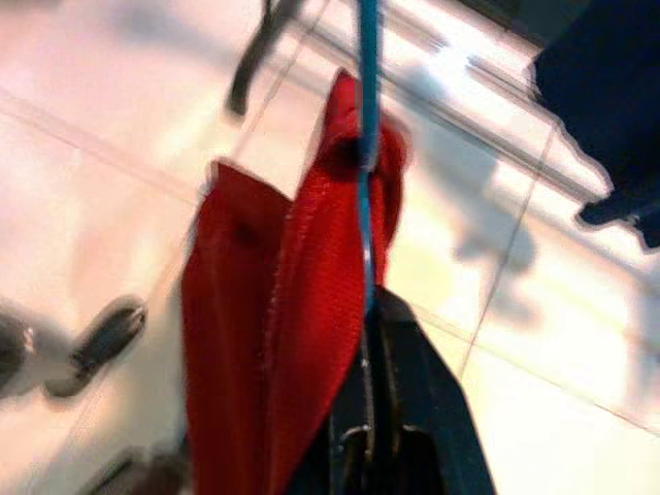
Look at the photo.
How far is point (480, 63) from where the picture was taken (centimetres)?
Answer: It's roughly 84.9 centimetres from the lens.
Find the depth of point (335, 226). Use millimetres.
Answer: Somewhere near 86 millimetres.
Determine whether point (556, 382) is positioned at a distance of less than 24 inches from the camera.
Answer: no
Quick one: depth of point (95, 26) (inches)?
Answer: Somewhere near 31.4 inches.
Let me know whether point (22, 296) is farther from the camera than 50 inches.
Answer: no
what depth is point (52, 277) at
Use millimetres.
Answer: Estimated at 687 millimetres.
